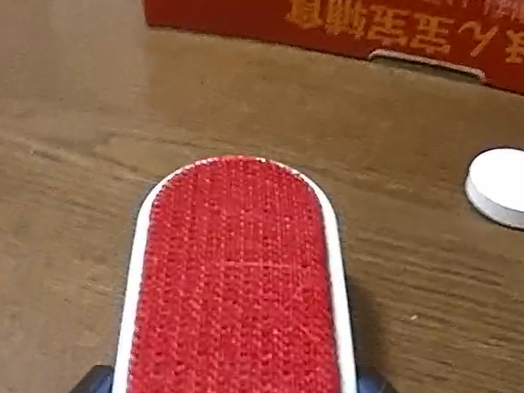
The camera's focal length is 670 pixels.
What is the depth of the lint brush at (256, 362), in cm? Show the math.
True span ≈ 4.8 cm
Opposite edges: (116, 356), (357, 367)
Apparent span = sqrt((357 - 116)^2 + (367 - 356)^2) = 241 px
Distance from the camera = focal length * true span / apparent span = 670 * 4.8 / 241 = 13.3 cm
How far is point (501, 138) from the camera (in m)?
0.281
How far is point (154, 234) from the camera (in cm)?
15.3
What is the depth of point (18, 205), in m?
0.247
